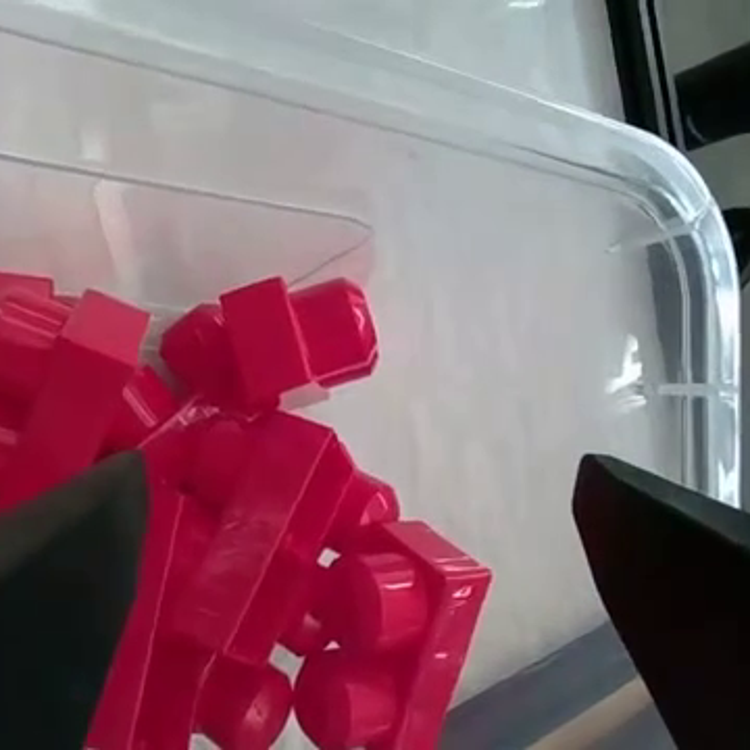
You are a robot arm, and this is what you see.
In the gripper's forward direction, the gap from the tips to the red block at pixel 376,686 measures 5 cm.
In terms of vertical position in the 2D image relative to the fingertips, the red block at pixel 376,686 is further down.
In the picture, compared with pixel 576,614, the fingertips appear higher.
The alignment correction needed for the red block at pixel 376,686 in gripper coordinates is 1 cm to the right and 9 cm down.
